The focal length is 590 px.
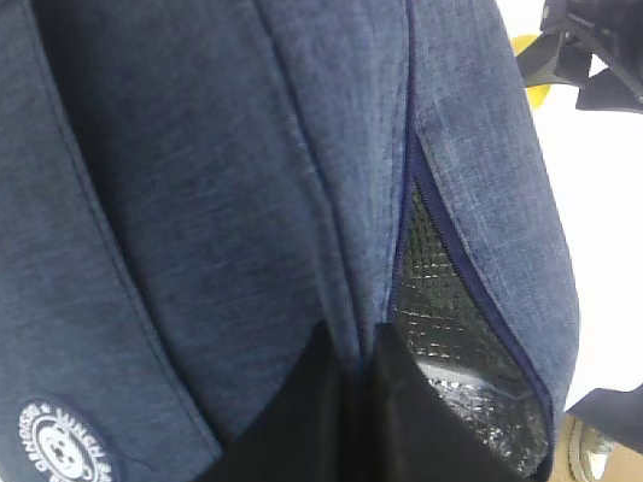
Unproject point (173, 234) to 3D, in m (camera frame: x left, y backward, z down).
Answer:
(0.029, -0.117, -0.001)

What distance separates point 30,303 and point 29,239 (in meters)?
0.016

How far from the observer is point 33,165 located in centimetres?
12.4

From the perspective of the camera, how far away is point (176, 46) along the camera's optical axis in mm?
102

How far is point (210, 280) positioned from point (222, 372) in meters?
0.021

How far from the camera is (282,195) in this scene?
0.336 feet

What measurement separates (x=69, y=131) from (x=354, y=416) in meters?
0.076

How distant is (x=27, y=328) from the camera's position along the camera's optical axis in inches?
5.59

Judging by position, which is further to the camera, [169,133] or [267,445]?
[169,133]

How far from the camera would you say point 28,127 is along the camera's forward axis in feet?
0.396

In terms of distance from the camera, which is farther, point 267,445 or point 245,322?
point 245,322

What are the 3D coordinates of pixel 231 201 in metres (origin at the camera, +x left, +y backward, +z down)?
(0.017, -0.109, -0.007)

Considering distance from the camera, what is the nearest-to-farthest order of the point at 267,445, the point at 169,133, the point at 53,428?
the point at 267,445 < the point at 169,133 < the point at 53,428

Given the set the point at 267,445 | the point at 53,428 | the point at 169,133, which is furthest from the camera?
the point at 53,428

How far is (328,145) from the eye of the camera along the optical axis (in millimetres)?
96

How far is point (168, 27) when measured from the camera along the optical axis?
0.331ft

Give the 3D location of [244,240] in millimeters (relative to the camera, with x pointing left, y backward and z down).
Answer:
(14, -111, 0)

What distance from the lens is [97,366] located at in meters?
0.138

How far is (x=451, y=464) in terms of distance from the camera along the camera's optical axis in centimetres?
7.2

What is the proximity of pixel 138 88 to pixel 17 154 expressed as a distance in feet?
0.114

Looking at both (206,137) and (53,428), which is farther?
(53,428)

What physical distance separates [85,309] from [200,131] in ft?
0.173
